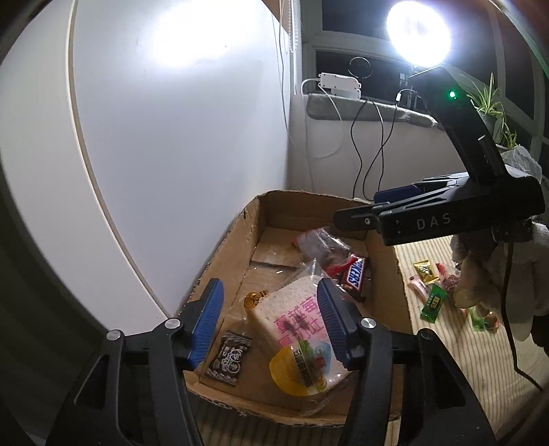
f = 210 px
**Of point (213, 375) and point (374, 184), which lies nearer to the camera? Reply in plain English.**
Comparing how far point (213, 375) and point (374, 184) are from the camera, the nearer is point (213, 375).

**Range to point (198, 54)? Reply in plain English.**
The estimated depth of point (198, 54) from the camera is 12.1 cm.

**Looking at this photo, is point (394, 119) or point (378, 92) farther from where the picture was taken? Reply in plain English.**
Comparing point (378, 92) and point (394, 119), the more distant object is point (378, 92).

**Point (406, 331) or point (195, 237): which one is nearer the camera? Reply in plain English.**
Weighing point (406, 331) against point (195, 237) for camera distance, the nearer is point (406, 331).

